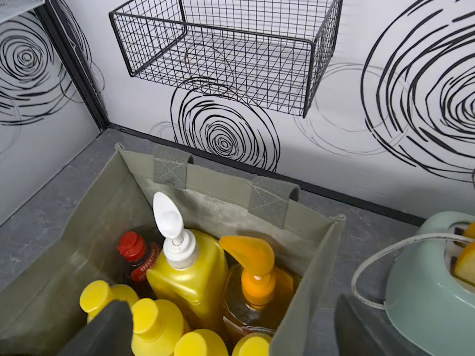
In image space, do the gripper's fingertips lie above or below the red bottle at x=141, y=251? The gripper's fingertips appear below the red bottle at x=141, y=251 in the camera image.
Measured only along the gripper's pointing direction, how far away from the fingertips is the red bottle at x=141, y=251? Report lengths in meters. Roughly 0.186 m ahead of the tips.
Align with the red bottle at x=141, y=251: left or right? Confirmed: left.
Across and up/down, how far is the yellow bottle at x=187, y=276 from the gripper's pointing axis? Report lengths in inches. Move 1.9 in left and 5.9 in down.
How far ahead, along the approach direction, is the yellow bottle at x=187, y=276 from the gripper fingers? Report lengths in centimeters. Still 14.3 cm.
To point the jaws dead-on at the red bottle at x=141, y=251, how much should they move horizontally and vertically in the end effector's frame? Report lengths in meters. Move the gripper 0.113 m left and 0.160 m down.
